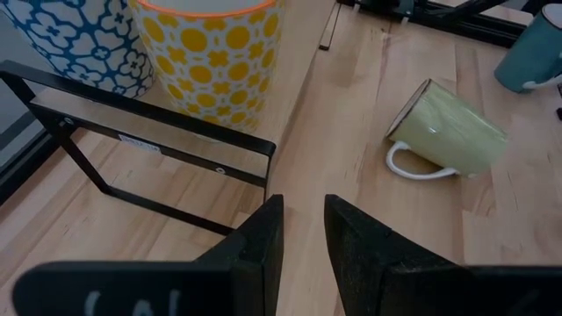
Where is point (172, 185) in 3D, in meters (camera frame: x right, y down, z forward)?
(-0.138, 0.030, 0.353)

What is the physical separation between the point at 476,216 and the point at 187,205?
14.62 inches

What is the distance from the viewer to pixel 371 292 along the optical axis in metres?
0.07

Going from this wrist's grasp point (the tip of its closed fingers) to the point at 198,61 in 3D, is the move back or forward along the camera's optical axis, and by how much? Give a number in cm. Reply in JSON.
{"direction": "forward", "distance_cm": 3.2}

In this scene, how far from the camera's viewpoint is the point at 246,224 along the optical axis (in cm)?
7.9

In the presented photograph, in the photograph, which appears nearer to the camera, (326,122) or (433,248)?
(433,248)

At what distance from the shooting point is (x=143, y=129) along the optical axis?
0.703ft

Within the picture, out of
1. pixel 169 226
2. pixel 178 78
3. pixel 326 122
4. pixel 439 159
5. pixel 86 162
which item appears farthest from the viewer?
pixel 326 122

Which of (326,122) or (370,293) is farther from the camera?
(326,122)

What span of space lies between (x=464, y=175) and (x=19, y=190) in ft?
1.81

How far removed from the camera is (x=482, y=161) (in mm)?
347

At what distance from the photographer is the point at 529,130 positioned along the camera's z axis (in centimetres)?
47.0

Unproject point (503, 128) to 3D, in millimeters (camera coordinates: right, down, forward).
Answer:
(366, -54, 466)

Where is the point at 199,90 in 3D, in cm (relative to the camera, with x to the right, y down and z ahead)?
(-4.7, -4.0, 16.1)

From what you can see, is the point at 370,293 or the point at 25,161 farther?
the point at 25,161

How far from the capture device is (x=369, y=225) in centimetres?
7.9

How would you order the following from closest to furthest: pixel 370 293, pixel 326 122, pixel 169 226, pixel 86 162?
pixel 370 293, pixel 86 162, pixel 169 226, pixel 326 122

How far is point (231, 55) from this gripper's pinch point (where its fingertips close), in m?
0.09

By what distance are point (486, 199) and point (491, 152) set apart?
0.265 ft

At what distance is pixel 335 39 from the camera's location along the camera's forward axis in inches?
21.98

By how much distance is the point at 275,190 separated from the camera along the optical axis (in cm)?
36.4

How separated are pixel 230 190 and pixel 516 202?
15.40 inches

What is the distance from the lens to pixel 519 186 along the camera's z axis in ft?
1.32

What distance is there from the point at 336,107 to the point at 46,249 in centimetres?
41.3

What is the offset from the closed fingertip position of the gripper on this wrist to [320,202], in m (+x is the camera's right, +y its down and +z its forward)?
(0.038, 0.033, 0.251)

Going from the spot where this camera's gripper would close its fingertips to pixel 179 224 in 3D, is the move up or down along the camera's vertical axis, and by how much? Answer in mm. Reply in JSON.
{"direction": "down", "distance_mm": 54}

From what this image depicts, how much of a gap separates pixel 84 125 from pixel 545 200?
1.837 feet
